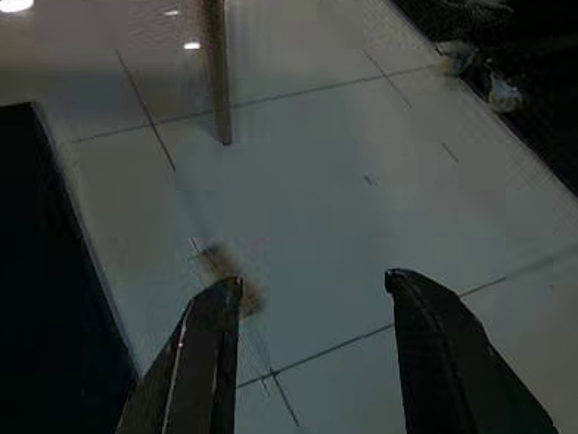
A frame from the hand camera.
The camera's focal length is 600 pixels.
1. For this image, determine the depth of the point at [190, 418]. Roughly is fine.
Approximately 75 mm
2. For this image, determine the depth of the point at [516, 275]. Roughly is fine.
Approximately 1065 mm
3. For this image, determine the depth of the point at [333, 424]. Roughly is fine.
Approximately 861 mm
4. For this image, determine the depth of the point at [285, 356]. Roughly is fine.
Approximately 903 mm
5. For this image, determine the depth of the point at [280, 362]. Roughly is fine.
Approximately 897 mm
6. For this image, determine the depth of the point at [179, 263]. Roughly is fine.
Approximately 961 mm
7. What's the as-the-crow-flies distance from the point at [451, 377] to the point at [280, 362]? Roughly is fine.
Approximately 840 mm
